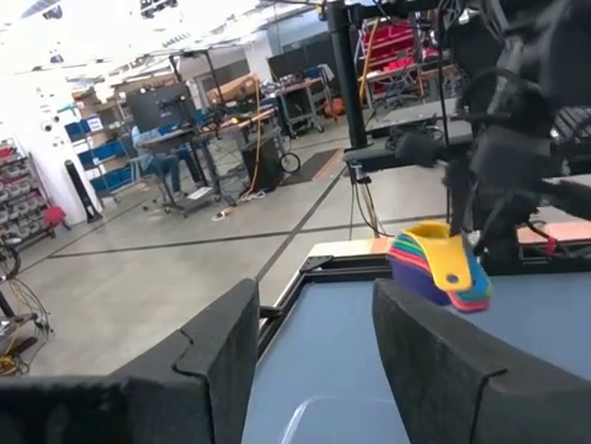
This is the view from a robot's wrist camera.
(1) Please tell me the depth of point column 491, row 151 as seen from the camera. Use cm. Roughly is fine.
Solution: 32 centimetres
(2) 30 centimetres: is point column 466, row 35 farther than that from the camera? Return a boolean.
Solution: True
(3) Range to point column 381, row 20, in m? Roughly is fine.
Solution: 1.11 metres
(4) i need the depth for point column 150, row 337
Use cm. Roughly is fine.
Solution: 248 centimetres
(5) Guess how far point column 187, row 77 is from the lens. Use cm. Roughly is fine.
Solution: 567 centimetres
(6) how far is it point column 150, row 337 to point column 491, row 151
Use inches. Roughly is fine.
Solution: 100 inches
